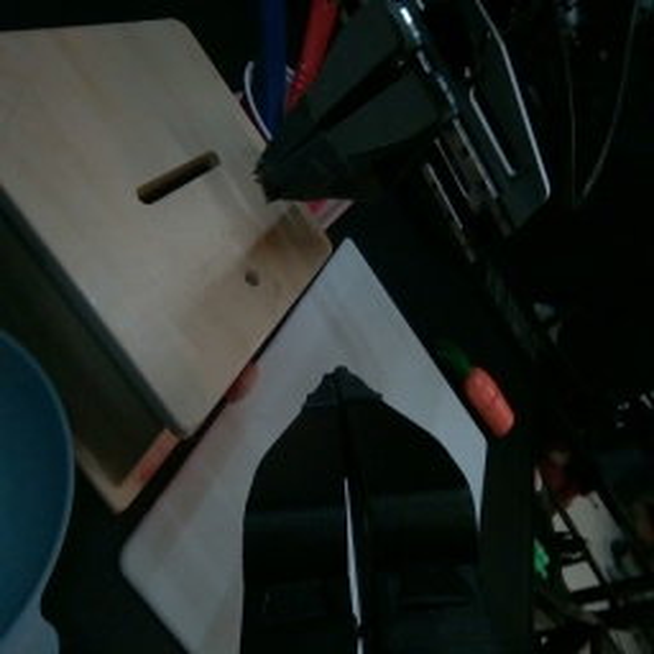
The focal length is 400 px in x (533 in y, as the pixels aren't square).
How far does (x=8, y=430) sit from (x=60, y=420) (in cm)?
3.3

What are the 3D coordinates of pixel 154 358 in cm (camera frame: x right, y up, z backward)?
(-6.7, -0.8, -15.3)

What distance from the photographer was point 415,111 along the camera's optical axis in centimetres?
16.4

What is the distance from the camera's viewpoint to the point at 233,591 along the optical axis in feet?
0.77

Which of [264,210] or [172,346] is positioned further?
[264,210]

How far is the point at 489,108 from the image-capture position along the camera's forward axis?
175mm

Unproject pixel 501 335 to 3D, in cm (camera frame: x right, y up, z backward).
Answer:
(27.2, -0.4, -62.9)

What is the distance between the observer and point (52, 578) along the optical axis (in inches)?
7.57

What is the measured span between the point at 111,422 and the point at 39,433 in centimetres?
3.3

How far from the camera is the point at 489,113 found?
0.17 meters

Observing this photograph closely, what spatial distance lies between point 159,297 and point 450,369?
0.39m

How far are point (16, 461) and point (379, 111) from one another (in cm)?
19.8

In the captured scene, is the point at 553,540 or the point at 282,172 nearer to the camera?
the point at 282,172

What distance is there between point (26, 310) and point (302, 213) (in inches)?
5.76

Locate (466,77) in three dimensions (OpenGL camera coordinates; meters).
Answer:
(0.059, 0.083, -0.172)

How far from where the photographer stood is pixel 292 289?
210 millimetres

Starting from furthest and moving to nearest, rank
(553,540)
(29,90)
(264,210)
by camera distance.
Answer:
(553,540), (264,210), (29,90)

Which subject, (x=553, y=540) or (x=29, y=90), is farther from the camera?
(x=553, y=540)

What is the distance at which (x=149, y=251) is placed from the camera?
167mm

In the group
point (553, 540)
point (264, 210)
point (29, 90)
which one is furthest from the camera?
point (553, 540)

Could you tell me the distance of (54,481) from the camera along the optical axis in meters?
0.17

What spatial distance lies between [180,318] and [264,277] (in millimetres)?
50

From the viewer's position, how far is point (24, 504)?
6.84 inches
